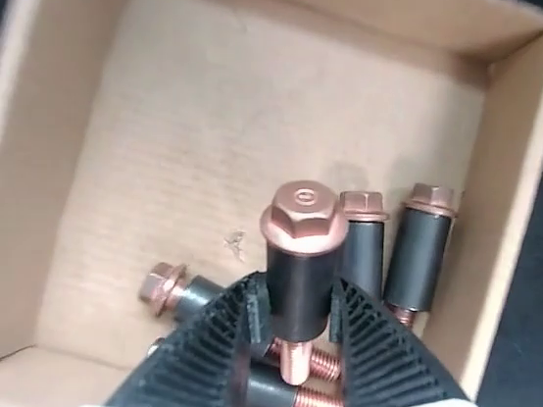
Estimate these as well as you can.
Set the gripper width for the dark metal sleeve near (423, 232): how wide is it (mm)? Roughly 17 mm.
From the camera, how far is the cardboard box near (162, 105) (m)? Estimated at 0.166 m.
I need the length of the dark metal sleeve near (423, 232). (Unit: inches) 1.4 in.
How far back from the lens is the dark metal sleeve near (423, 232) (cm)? Looks like 15.5 cm.
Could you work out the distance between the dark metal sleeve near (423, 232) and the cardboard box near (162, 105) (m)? About 0.106 m.
